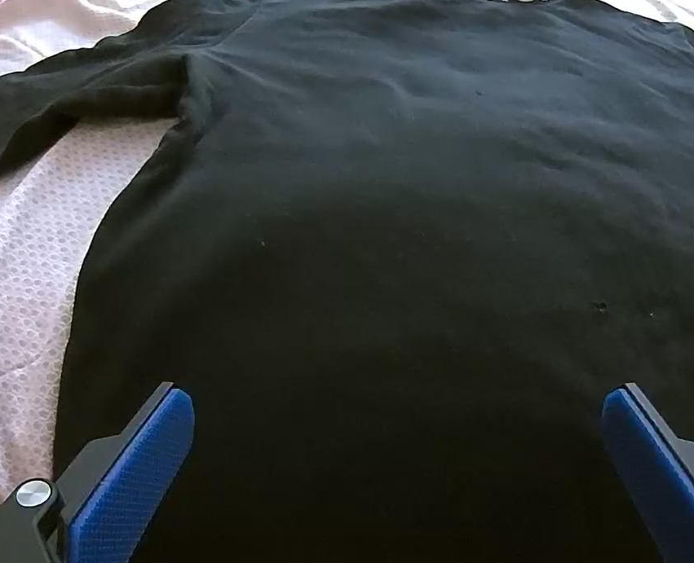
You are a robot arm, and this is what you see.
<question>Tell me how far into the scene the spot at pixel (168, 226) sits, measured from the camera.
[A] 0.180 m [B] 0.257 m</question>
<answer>A</answer>
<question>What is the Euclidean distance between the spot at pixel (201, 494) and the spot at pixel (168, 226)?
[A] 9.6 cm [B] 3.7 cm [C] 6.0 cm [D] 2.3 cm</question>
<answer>A</answer>
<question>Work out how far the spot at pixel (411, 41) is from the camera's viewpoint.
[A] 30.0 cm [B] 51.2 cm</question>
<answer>A</answer>
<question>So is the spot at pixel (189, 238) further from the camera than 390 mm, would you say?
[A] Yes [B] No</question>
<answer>B</answer>
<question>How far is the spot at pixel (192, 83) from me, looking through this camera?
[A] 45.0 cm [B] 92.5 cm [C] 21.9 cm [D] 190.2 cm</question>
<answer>C</answer>
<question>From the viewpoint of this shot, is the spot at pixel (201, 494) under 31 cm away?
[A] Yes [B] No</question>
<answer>A</answer>
